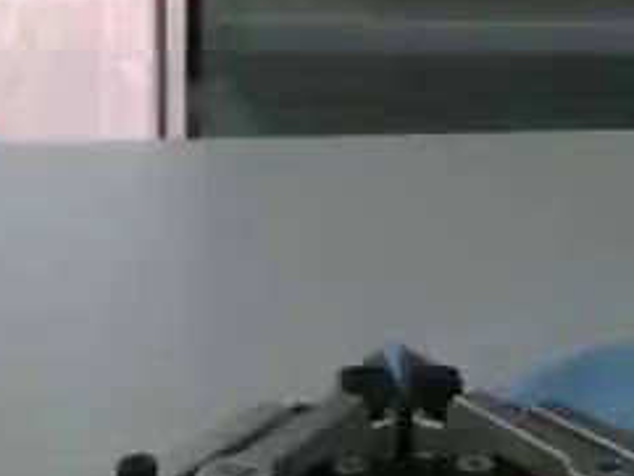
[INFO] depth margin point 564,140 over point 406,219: 11.6 cm
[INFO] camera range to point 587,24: 109.6 cm
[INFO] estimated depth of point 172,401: 29.4 cm
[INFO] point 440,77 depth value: 146.6 cm
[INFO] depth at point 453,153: 51.2 cm
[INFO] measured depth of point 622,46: 112.7 cm
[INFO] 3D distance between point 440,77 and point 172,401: 124.4 cm
